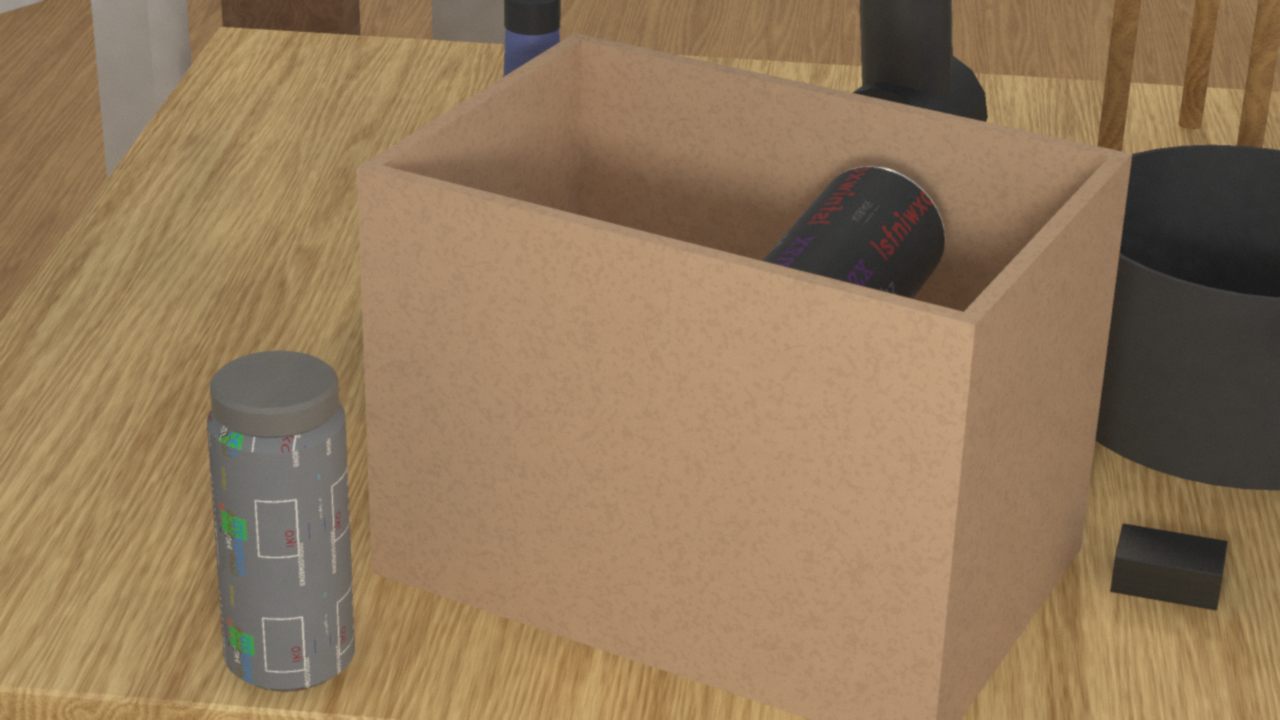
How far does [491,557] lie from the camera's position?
116.2 centimetres

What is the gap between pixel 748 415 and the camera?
1.053 metres

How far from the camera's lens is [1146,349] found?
128.3 centimetres

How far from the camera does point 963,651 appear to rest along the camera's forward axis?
108.6 centimetres

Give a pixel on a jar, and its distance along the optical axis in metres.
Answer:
(281, 519), 1.067 metres

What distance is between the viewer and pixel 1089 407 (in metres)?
1.182

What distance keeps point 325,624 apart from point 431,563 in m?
0.093

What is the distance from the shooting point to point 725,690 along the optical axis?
1.126m

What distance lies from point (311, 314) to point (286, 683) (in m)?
0.384

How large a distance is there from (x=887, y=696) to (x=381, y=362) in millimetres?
283

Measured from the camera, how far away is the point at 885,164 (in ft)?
3.907

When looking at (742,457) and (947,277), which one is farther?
(947,277)

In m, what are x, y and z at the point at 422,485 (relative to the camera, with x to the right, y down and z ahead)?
(-0.104, 0.060, 1.164)

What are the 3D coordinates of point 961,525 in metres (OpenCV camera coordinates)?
(0.137, 0.071, 1.033)

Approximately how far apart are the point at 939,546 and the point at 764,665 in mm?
119

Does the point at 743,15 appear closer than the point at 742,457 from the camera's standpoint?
No

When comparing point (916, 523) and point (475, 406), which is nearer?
point (916, 523)

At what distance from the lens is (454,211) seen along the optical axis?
1084mm
